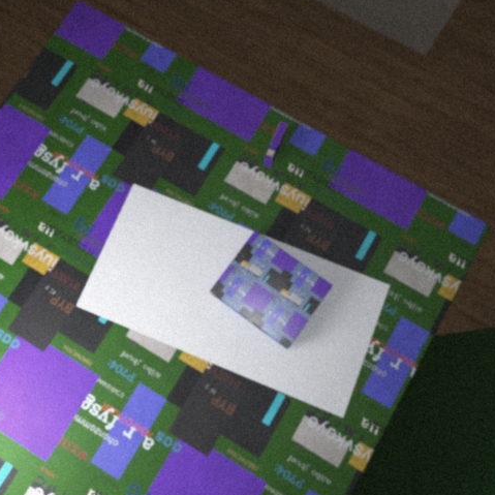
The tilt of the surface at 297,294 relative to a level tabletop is 0 degrees.
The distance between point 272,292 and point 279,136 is 242 mm.
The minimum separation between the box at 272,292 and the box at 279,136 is 114 mm.
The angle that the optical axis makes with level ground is 77 degrees.
